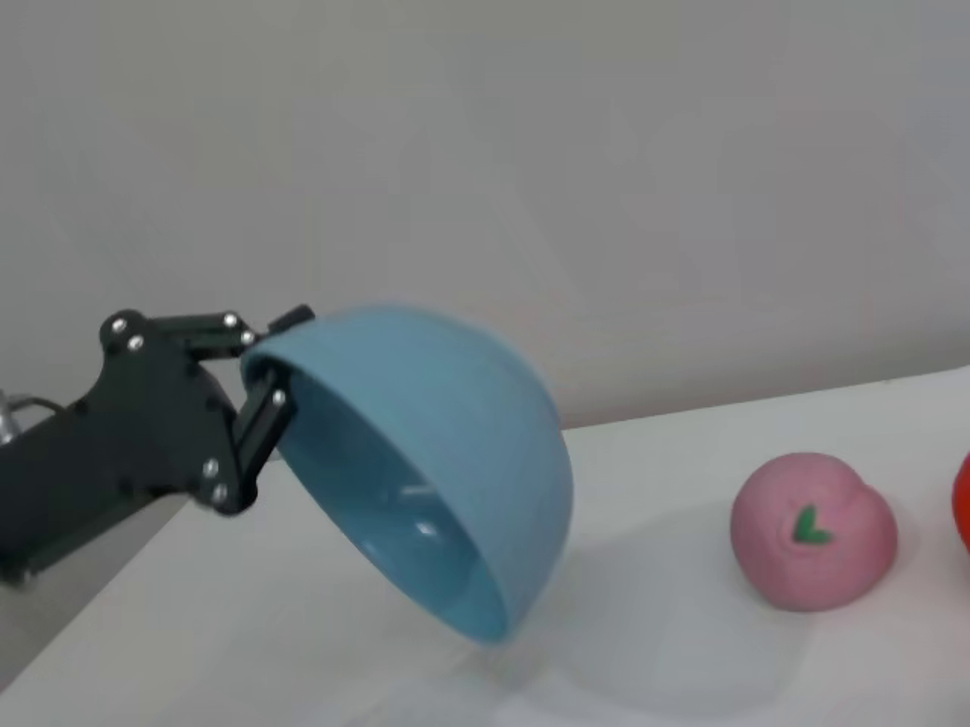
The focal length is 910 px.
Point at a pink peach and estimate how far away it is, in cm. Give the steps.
Position in the image: (813, 530)
Edge pixels: (755, 587), (862, 481)
Apparent size = √((862 − 755)² + (587 − 481)²) = 151 px
True size ≈ 6.1 cm
Depth = focal length × true size / apparent size = 910 × 6.1 / 151 = 36.8 cm
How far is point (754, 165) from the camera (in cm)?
46.9
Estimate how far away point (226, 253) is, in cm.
70.6
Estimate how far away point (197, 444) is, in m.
0.316
